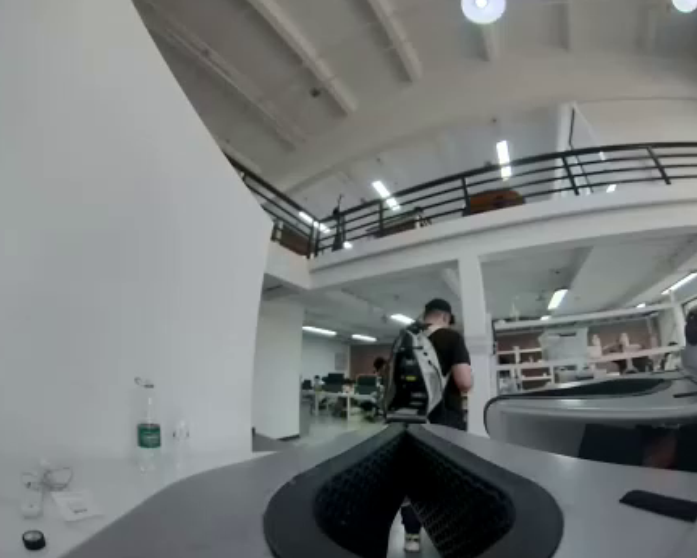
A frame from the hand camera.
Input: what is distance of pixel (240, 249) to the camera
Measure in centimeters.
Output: 129
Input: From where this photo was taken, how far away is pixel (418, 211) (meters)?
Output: 3.08
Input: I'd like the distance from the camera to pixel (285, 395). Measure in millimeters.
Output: 4307
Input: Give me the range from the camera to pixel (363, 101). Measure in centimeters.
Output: 377
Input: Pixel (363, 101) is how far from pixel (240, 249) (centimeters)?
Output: 387
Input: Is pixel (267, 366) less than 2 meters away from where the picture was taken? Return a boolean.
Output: False
